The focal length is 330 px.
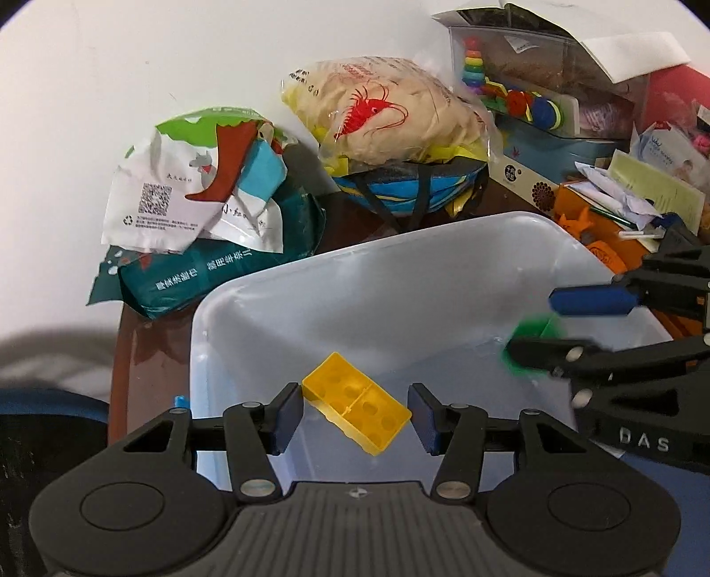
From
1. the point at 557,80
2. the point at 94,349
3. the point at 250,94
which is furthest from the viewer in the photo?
the point at 94,349

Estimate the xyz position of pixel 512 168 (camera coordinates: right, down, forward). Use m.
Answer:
(0.294, -0.271, 0.520)

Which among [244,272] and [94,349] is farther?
[94,349]

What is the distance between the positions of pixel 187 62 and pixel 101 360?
660 mm

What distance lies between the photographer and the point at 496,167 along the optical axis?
557 millimetres

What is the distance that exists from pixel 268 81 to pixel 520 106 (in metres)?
0.386

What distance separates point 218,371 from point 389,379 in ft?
0.560

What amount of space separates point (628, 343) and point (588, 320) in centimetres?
4.1

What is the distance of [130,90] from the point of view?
0.317 metres

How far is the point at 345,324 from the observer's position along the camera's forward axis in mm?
241

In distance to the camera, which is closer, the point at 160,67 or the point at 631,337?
the point at 631,337

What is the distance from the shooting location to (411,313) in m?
0.257

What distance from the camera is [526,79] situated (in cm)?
36.9

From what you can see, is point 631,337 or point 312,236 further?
point 312,236

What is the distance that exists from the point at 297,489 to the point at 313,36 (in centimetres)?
55.4

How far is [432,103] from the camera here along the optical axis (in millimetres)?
324

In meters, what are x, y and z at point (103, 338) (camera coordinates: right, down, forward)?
(-0.557, 0.053, 0.583)

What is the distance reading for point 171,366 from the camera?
1.107 ft

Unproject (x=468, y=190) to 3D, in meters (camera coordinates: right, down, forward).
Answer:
(0.164, -0.178, 0.431)

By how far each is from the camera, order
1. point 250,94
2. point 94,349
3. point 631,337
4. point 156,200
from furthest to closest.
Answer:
point 94,349, point 250,94, point 156,200, point 631,337

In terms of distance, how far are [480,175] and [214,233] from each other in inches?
13.55

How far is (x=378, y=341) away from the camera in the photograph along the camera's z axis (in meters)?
0.267

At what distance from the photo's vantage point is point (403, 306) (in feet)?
0.813
